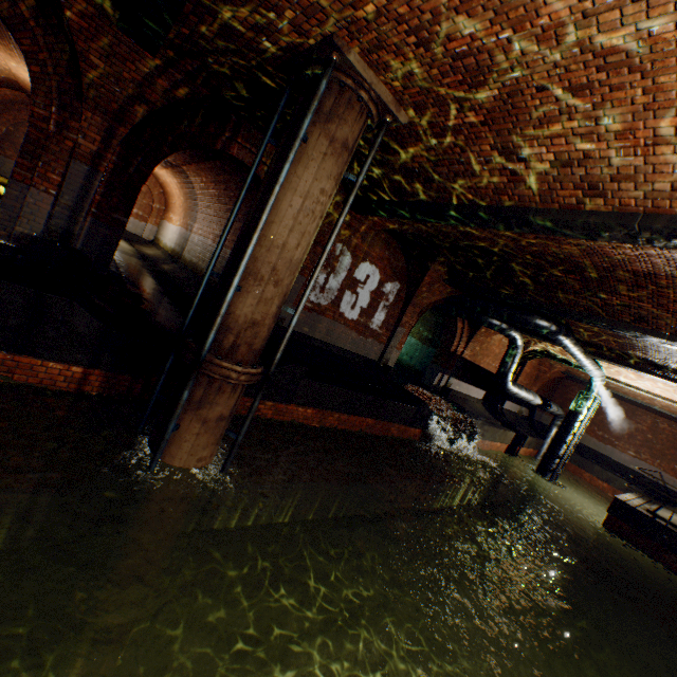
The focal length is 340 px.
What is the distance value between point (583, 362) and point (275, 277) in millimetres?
13932

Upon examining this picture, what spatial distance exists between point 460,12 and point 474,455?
52.6 feet

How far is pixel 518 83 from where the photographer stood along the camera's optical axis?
137 inches

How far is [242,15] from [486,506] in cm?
2145

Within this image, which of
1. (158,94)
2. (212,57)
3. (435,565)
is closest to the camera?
(212,57)

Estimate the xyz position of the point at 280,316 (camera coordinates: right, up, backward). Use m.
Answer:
(-1.65, 0.62, -9.68)

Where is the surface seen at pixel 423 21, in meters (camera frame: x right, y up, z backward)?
(0.83, 3.08, -3.29)

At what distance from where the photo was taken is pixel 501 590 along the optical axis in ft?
42.0

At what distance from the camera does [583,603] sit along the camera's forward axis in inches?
496

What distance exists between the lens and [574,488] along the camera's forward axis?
21.6 m

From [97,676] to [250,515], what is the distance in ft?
12.6

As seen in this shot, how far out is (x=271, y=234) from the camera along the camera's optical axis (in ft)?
15.1

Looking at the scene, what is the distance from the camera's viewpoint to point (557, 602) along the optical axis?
12.8 m

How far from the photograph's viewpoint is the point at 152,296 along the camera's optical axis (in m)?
10.1

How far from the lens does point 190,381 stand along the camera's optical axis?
4.48m

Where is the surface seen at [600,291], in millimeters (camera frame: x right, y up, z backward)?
(5734, 1031, -7414)

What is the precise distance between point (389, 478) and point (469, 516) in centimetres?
747

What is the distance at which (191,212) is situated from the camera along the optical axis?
18.4m

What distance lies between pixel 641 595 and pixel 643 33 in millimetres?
16491

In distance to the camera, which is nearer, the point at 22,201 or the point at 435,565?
the point at 22,201

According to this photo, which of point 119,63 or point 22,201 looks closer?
point 119,63

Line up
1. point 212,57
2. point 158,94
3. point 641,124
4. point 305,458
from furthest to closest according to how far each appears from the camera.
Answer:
point 305,458 → point 158,94 → point 212,57 → point 641,124

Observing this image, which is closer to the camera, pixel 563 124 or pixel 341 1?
pixel 341 1
